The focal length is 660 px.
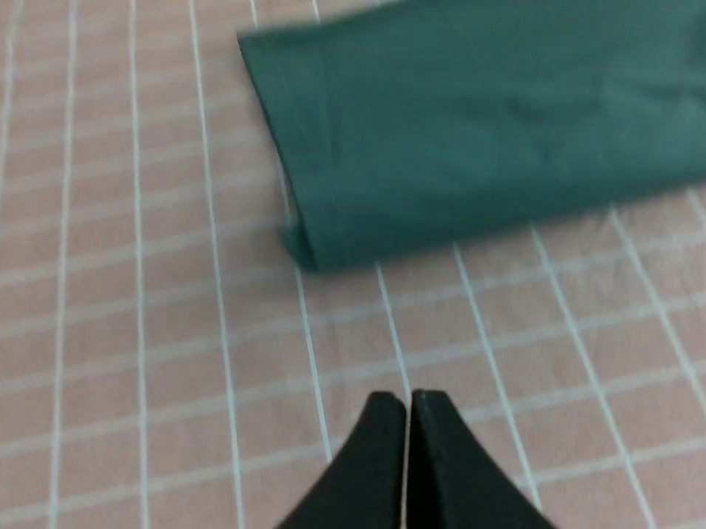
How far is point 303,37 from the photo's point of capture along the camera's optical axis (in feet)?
1.55

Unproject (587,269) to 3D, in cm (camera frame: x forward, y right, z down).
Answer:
(36.7, 13.2, 0.3)

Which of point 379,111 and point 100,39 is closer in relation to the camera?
point 379,111

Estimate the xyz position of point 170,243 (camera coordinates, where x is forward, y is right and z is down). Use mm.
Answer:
(417, -112, -13)

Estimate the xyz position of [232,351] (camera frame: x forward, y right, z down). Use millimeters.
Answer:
(376, -67, 49)

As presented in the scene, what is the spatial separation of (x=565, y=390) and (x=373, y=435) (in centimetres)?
26.7

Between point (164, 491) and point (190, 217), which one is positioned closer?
point (164, 491)

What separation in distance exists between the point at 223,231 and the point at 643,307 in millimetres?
250

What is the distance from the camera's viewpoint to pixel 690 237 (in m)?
0.37

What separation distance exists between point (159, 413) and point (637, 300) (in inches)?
10.47

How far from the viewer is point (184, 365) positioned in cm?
37.6

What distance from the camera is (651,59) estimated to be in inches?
15.63

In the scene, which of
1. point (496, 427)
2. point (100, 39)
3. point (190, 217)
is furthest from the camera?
point (100, 39)

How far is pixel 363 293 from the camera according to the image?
38.0cm

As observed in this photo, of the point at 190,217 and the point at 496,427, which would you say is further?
the point at 190,217

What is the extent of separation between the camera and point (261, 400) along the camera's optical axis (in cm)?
35.9

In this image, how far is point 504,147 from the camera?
15.33 inches

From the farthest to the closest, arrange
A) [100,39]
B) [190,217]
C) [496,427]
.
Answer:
[100,39] → [190,217] → [496,427]

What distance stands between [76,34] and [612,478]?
0.48m

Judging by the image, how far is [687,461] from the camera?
1.026ft

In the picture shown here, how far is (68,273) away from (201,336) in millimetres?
99

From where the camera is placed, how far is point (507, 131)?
1.297 ft

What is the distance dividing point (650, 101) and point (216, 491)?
32.3 cm
